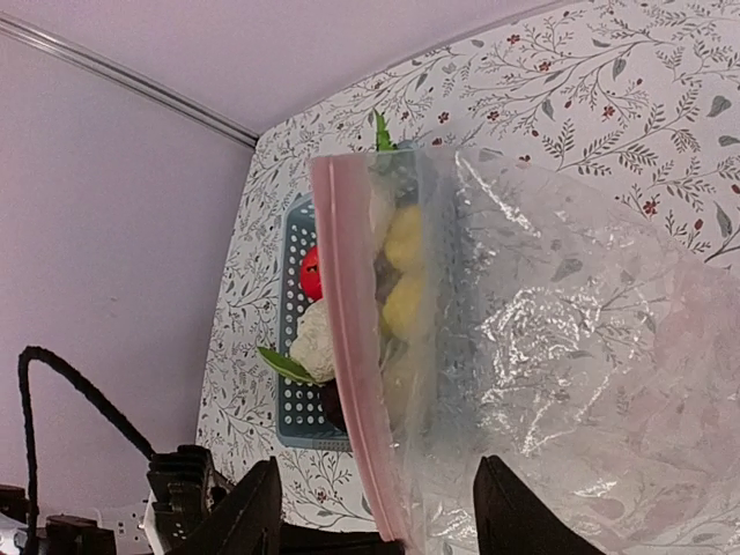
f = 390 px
How far away from the viewer does point <310, 438> sit? 366 millimeters.
How far is point <500, 283> from me, looking through this camera? 366 millimeters.
Who's farther from the camera here, point <530, 158> or point <695, 359>? Point <530, 158>.
Quick one: depth of point <557, 269>? 331 millimeters.
Which lies at a shorter distance from the camera: point <480, 254> or point <134, 301>? Point <480, 254>.
